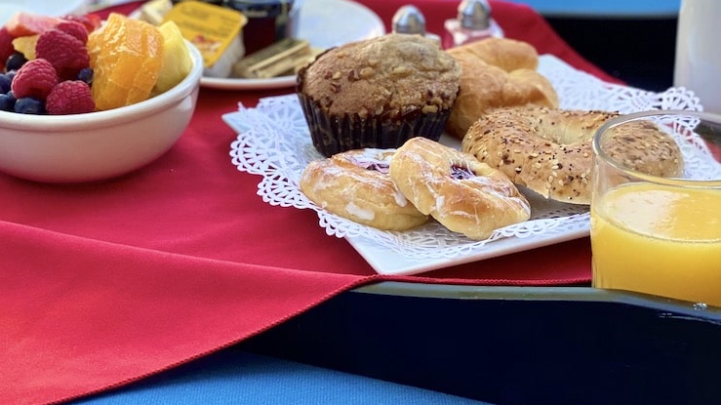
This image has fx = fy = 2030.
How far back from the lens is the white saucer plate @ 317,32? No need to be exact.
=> 127 cm
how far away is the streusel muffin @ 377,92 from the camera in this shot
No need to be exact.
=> 108 cm
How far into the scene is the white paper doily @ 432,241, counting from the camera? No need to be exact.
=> 99 cm
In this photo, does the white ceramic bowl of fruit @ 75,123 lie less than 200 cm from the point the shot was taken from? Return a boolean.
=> true
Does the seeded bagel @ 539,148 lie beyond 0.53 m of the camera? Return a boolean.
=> true
